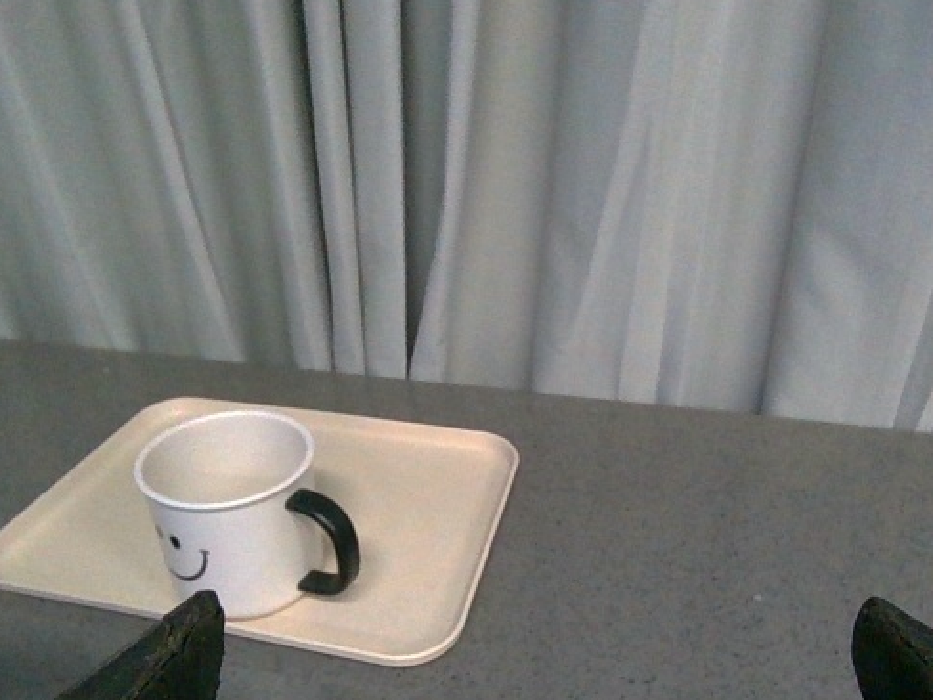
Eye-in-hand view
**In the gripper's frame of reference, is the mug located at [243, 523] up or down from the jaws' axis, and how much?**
15.5 centimeters down

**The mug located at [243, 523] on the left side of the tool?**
yes

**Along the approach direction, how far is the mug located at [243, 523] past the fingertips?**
23.6 centimeters

